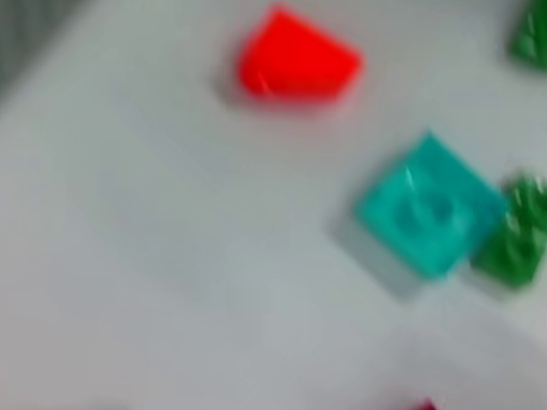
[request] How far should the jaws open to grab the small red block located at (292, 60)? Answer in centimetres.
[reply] 3.0
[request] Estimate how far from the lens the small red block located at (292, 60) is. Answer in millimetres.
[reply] 301
